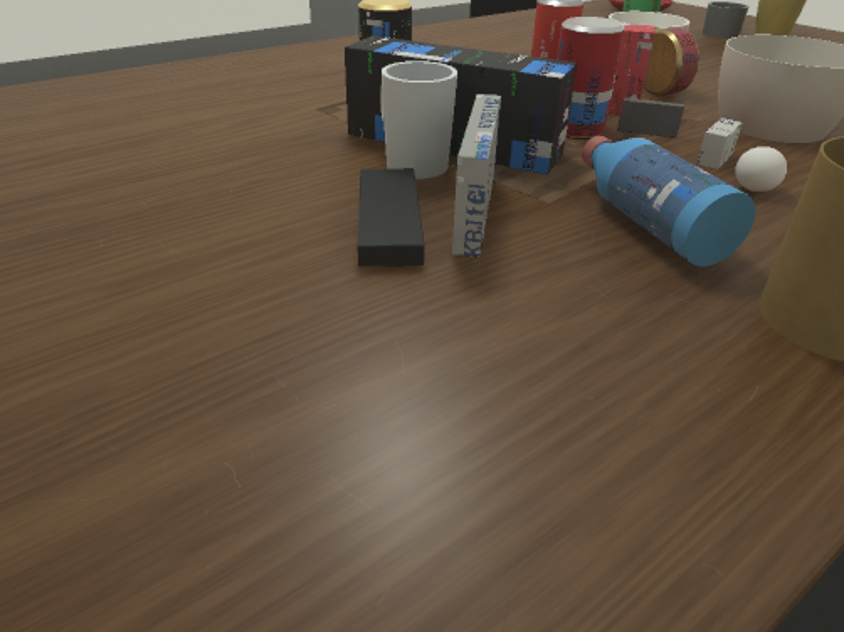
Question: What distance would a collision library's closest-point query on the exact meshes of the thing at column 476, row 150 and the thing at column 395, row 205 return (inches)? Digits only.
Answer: 0.9

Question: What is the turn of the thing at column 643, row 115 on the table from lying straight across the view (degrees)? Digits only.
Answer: 18

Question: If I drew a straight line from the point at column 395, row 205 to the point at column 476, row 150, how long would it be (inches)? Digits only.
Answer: 3.8

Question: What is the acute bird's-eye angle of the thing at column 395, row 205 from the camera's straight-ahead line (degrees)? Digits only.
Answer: 5

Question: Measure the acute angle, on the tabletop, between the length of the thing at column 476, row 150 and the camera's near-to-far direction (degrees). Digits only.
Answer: 9

